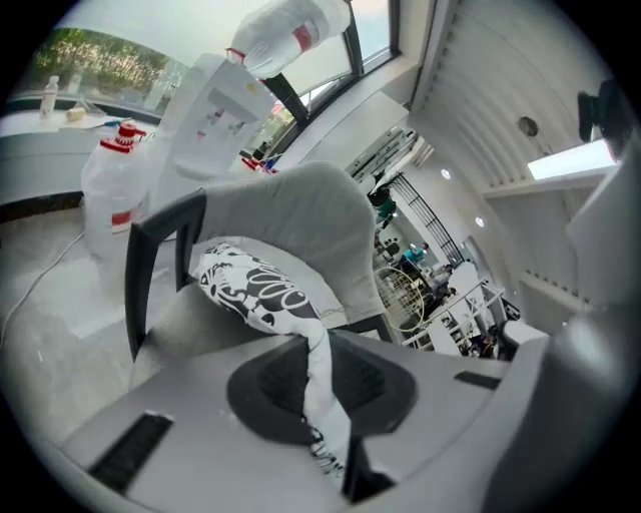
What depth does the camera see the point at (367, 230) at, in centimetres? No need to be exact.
Around 42 centimetres
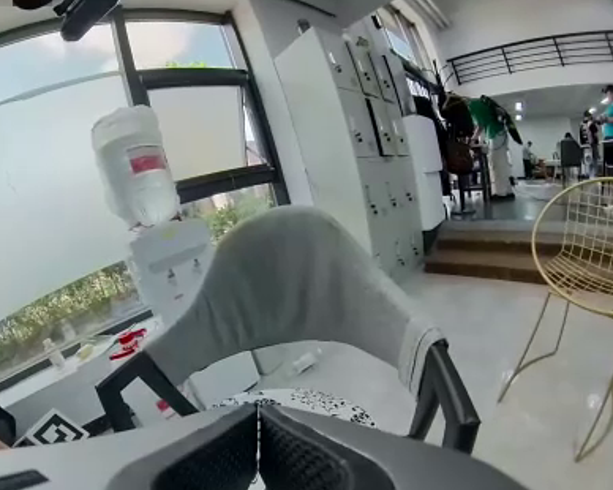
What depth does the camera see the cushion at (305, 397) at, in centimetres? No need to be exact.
Around 40 centimetres
